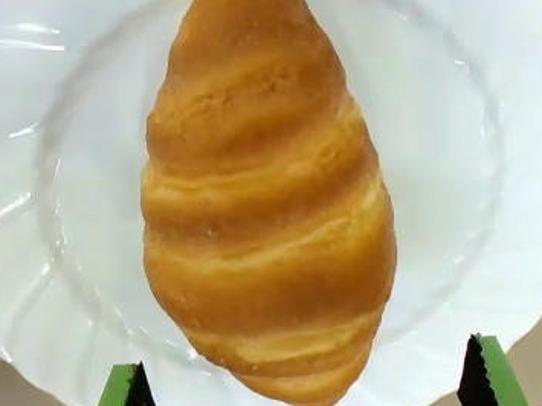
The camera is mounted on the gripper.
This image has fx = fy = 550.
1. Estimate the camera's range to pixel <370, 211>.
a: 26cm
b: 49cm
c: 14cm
c: 14cm
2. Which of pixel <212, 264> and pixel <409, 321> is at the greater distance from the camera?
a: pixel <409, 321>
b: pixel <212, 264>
a: pixel <409, 321>
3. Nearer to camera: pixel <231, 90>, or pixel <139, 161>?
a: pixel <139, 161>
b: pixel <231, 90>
b: pixel <231, 90>
